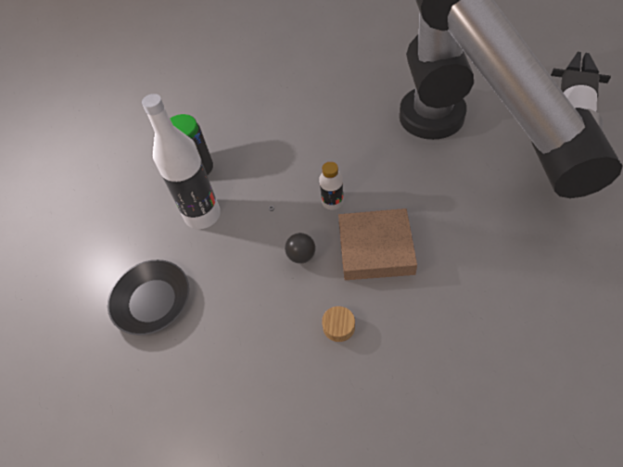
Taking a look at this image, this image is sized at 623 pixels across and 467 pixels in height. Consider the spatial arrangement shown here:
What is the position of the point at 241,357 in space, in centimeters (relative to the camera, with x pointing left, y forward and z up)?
(11.8, 85.0, -20.9)

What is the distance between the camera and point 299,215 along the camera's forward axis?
1.003 meters

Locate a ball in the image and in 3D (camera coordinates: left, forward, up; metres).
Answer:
(299, 247), at (0.021, 0.898, -0.026)

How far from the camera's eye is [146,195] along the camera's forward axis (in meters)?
1.068

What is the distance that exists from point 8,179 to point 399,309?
3.000 ft

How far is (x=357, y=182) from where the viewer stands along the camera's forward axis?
1038 millimetres

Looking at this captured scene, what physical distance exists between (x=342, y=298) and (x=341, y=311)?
0.143ft

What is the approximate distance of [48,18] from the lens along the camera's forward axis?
1.488 m

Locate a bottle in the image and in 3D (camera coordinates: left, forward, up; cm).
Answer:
(181,168), at (22.3, 85.8, 11.1)

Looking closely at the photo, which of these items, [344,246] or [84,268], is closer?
[344,246]

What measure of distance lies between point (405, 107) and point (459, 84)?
0.470 feet

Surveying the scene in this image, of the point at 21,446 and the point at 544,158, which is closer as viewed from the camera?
the point at 21,446

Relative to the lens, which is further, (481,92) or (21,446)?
(481,92)

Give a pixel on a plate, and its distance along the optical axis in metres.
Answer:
(148,297), 0.923 metres

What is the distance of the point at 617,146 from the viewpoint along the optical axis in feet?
3.382

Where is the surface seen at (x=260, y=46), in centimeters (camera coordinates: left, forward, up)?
(13.5, 131.6, 48.7)

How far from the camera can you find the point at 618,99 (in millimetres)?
1102

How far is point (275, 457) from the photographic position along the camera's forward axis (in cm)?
75.8

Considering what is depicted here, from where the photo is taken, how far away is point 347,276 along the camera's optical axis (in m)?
0.902

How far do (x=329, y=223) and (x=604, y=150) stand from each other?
0.477 metres
